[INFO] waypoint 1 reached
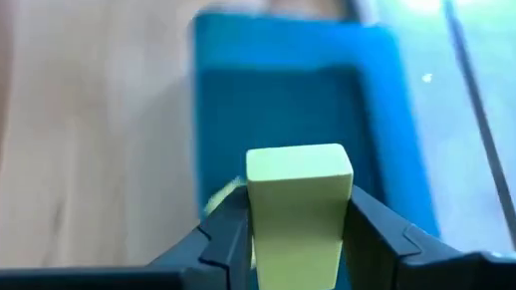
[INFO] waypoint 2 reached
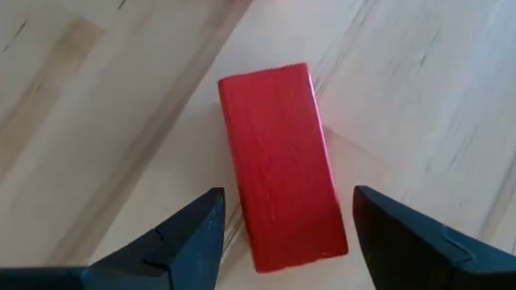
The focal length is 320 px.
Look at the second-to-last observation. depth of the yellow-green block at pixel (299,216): 3.6 inches
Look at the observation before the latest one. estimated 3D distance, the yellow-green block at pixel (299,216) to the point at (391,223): 1.0 inches
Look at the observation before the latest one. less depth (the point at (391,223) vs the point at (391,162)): the point at (391,223)
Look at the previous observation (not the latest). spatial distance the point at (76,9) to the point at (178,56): 3.8 inches
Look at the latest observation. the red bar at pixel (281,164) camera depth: 3.8 inches
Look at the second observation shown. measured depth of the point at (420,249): 2.7 inches
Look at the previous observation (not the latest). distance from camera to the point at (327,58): 13.1 inches
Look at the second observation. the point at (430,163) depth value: 5.1 inches
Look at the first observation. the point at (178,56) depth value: 12.0 inches
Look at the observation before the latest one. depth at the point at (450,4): 17.2 inches
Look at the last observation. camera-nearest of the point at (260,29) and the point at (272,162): the point at (272,162)
